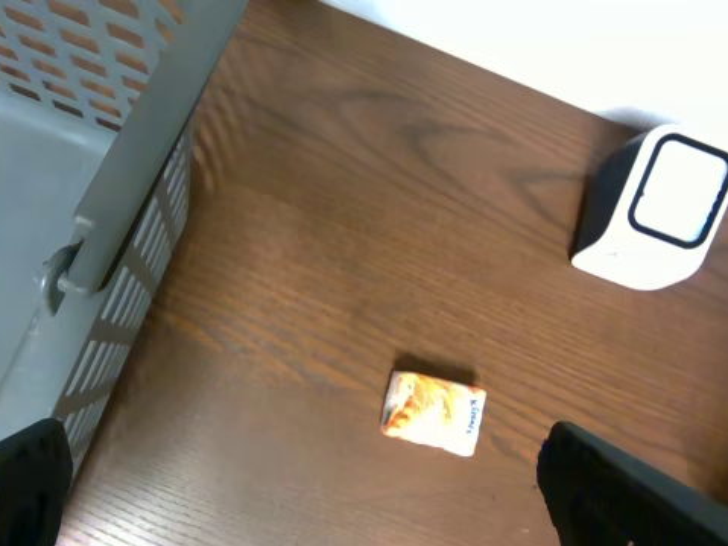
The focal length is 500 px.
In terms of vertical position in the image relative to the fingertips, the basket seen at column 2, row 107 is further up.
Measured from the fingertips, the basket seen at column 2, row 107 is 17.2 in away.
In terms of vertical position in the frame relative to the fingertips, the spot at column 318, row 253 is further up.
